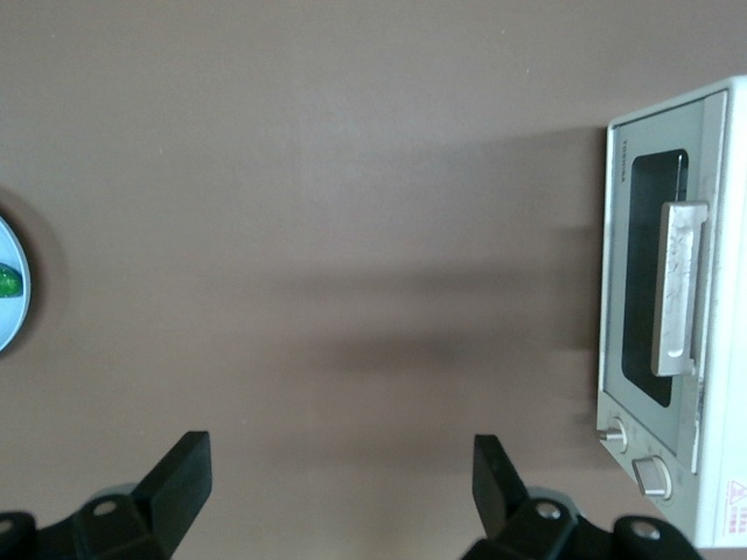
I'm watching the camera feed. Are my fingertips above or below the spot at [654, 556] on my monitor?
Above.
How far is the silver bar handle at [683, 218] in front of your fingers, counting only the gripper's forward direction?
18.1 cm.
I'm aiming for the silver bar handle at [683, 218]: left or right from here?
Right.
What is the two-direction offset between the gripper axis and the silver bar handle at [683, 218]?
Right by 23.0 cm, up by 7.6 cm.
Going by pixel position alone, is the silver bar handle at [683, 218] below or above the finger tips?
Above.
